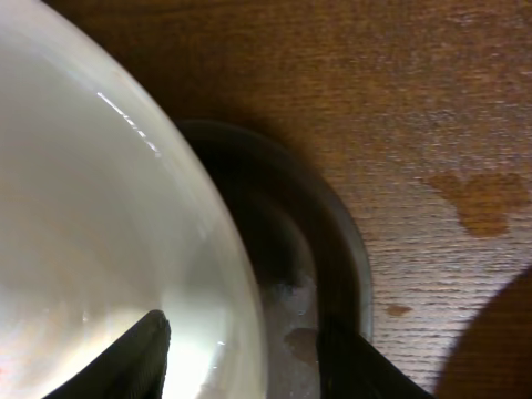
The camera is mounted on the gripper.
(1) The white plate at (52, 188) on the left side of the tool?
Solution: Yes.
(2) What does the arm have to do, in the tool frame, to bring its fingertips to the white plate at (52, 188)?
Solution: Left: 2.3 inches, up: 1.1 inches, forward: 1.1 inches.
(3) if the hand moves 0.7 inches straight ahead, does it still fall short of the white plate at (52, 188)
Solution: Yes.
